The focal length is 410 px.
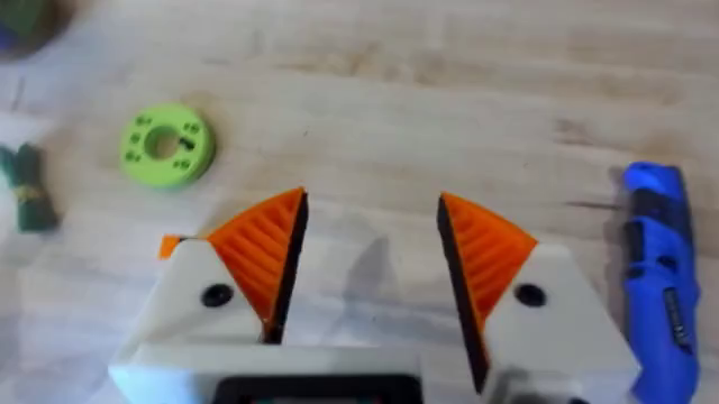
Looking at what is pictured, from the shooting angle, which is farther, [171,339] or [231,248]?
[231,248]

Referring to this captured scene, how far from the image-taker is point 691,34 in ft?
1.373

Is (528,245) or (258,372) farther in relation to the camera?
(528,245)

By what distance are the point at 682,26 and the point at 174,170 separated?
0.531 meters

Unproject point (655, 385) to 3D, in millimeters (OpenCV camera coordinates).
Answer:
(223, 146, 315)

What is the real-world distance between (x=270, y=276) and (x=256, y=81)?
325 millimetres

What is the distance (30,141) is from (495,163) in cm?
48.3

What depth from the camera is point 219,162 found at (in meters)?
0.417

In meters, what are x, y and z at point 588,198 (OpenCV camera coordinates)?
(0.209, 0.002, 0.385)

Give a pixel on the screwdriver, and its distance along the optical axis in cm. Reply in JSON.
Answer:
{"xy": [657, 269], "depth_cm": 33.0}

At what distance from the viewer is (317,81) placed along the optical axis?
0.431 meters

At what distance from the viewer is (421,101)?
418 mm

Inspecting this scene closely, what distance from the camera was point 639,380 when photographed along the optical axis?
32.5 centimetres

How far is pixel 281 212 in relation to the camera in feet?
0.596

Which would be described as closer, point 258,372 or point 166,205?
point 258,372

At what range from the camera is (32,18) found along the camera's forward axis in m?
0.434

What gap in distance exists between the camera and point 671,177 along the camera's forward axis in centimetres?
34.8

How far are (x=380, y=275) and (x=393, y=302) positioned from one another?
0.027 metres
